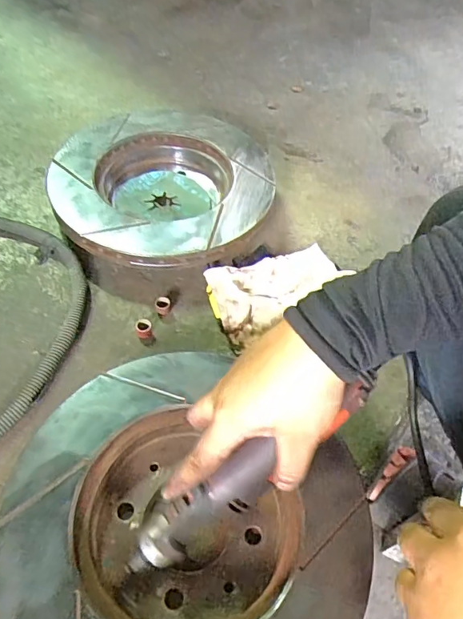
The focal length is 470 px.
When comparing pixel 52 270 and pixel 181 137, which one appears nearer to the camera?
pixel 52 270

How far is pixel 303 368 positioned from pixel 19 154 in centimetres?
52.3

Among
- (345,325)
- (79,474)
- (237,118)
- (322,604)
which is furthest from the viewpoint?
(237,118)

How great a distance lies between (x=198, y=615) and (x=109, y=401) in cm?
16.4

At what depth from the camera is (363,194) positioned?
61.5cm

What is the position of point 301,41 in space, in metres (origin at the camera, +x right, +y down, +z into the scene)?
(0.127, -0.485, 0.844)

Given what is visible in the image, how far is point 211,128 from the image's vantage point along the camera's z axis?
595 millimetres

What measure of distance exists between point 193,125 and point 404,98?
0.386m

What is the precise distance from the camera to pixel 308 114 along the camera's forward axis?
722 millimetres

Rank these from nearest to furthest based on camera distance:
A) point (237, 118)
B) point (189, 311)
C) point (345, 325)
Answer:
point (345, 325) < point (189, 311) < point (237, 118)

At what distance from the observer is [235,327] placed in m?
0.458

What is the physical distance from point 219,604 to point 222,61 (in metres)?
0.756

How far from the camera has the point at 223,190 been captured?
0.566 m

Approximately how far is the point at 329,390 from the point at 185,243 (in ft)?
0.833

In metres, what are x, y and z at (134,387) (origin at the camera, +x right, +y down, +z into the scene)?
(-0.079, 0.063, 0.380)

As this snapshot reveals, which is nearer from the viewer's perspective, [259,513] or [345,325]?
[345,325]

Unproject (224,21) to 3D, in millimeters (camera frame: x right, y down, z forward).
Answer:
(-13, -520, 844)

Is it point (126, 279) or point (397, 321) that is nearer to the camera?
point (397, 321)

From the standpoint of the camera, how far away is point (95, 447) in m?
0.351

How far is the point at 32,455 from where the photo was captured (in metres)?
0.343

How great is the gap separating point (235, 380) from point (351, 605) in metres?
0.172

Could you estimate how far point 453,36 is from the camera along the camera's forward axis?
88.9cm

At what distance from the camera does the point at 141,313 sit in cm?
47.7
